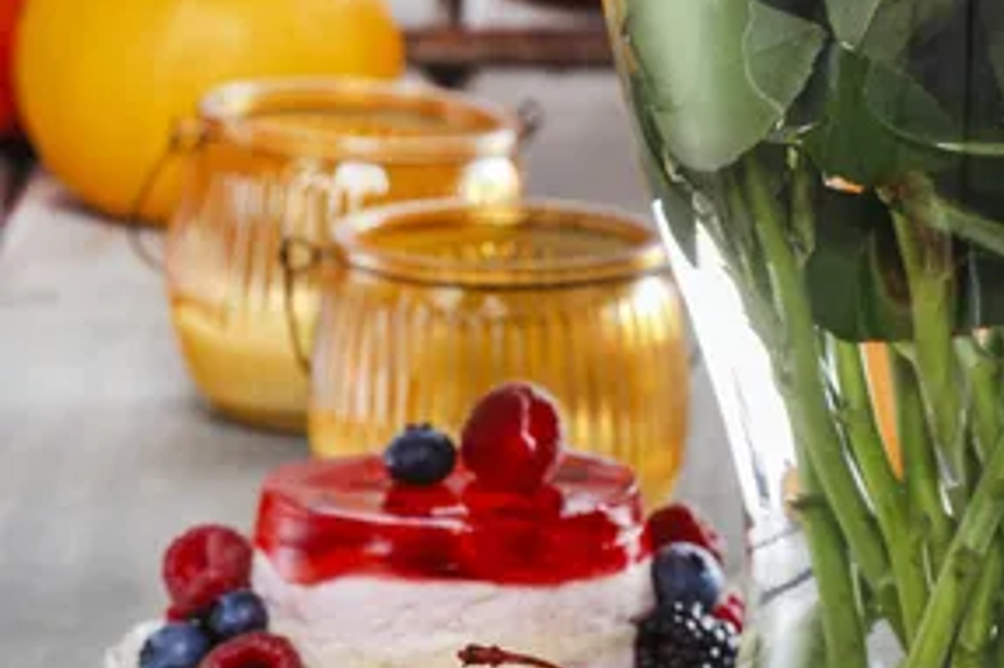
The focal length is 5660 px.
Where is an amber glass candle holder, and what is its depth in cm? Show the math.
Position in the image: (502, 327)
Opposite edges: (295, 288), (683, 347)
Apparent size = √((683 - 295)² + (347 - 288)²) = 392 px
Real size ≈ 9.3 cm
Distance from the camera = focal length · real size / apparent size = 5660 · 9.3 / 392 = 134.3 cm
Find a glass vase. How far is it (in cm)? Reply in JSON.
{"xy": [956, 386], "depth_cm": 107.7}
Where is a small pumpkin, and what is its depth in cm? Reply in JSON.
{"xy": [183, 26], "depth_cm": 162.3}
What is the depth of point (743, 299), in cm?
109.5
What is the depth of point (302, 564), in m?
1.178
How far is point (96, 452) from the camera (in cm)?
142.1
